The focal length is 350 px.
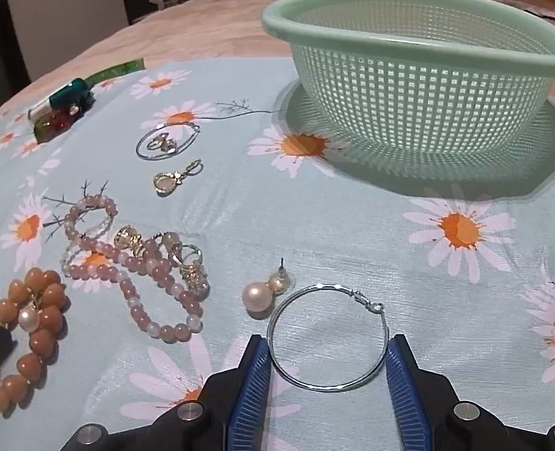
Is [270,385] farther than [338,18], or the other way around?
[338,18]

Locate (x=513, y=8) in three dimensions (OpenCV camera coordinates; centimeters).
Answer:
(17.9, -18.4, 19.2)

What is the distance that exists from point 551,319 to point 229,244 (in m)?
0.144

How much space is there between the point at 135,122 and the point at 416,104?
213 millimetres

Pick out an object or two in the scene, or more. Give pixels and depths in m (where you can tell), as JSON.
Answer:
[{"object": "silver hoop earring", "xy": [328, 339]}, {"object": "green mesh basket", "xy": [423, 75]}, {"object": "pearl stud earring", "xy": [259, 298], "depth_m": 0.132}]

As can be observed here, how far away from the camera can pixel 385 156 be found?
18.7 centimetres

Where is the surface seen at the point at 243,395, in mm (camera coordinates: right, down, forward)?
(-10, 44, 84)

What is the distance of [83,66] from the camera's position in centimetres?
56.2

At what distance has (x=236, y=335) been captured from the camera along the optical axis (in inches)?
4.87

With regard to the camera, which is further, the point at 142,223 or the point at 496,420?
the point at 142,223

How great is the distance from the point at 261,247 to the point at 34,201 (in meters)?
0.178

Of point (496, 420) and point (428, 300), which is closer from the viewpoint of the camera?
point (496, 420)

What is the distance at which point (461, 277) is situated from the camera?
4.98 inches

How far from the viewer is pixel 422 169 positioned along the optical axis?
174 mm

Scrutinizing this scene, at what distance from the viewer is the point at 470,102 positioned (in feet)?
0.444

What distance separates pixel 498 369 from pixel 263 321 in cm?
8.8

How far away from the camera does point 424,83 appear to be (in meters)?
0.131

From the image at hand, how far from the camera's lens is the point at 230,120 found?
0.238 m
